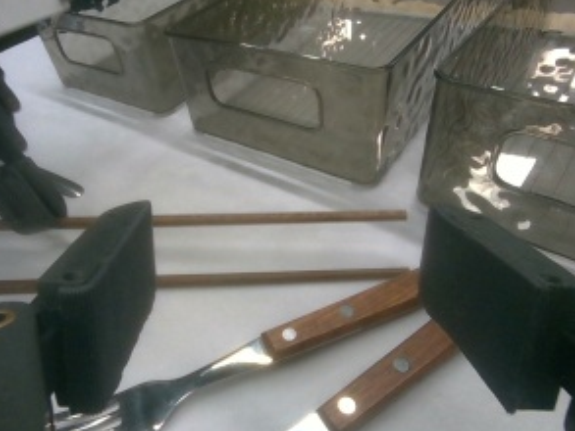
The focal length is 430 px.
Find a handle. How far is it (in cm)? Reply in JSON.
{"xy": [389, 300], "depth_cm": 18.5}
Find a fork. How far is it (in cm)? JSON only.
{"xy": [138, 412], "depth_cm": 17.0}
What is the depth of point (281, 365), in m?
0.182
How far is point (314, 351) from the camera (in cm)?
18.4
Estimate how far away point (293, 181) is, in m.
0.268
